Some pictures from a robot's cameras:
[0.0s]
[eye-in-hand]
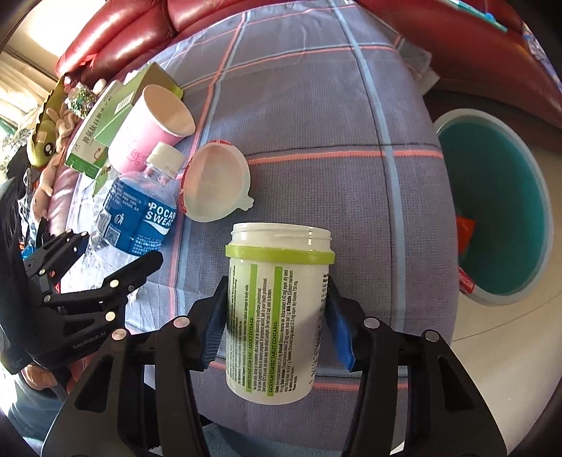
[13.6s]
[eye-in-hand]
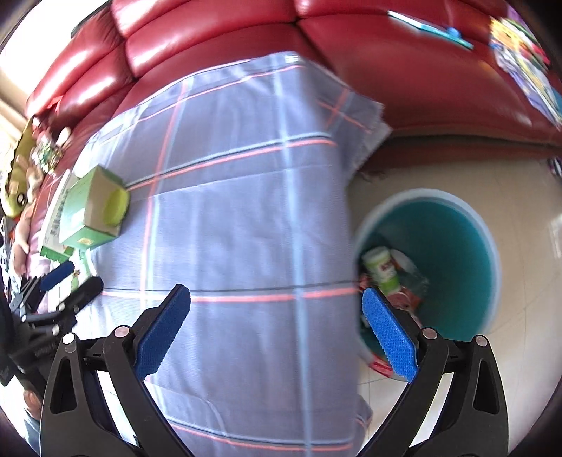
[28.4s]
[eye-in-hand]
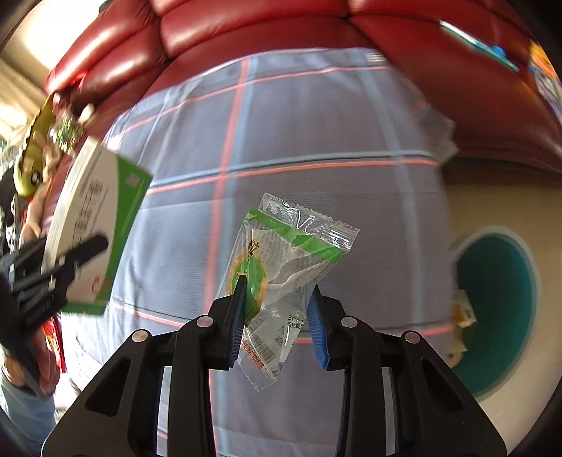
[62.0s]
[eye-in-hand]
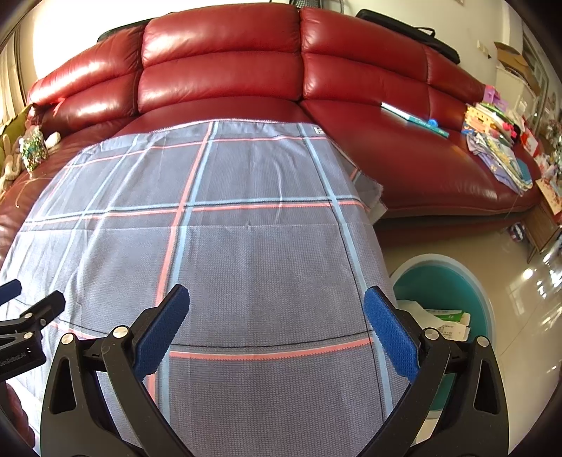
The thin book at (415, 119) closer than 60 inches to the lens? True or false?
true
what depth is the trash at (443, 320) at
9.1 inches
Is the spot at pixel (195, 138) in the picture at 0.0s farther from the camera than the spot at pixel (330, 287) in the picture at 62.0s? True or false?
true
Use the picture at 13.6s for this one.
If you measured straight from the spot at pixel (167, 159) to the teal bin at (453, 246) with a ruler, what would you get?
17.4 inches
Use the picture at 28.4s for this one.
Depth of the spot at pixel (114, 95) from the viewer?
23.6 inches
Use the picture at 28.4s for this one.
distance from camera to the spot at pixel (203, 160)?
9.2 inches
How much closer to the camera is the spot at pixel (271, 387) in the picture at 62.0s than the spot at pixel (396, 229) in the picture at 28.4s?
1.4 inches
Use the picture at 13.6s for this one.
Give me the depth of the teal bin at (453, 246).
9.7 inches
